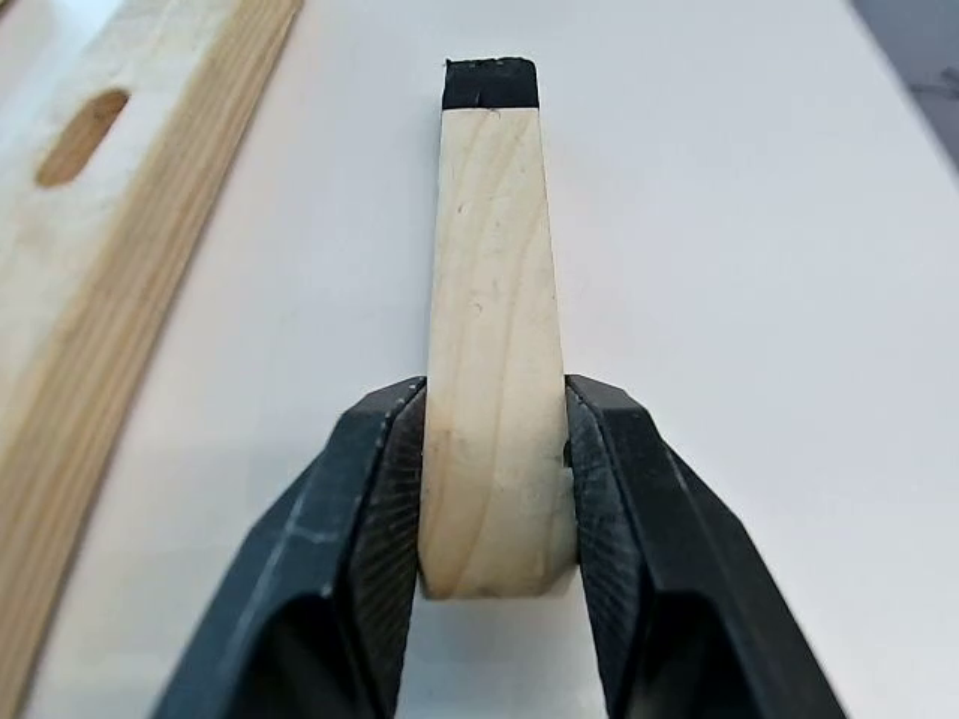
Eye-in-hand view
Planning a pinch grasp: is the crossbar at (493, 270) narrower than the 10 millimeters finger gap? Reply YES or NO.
NO
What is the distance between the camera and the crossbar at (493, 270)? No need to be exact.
approx. 11 centimeters
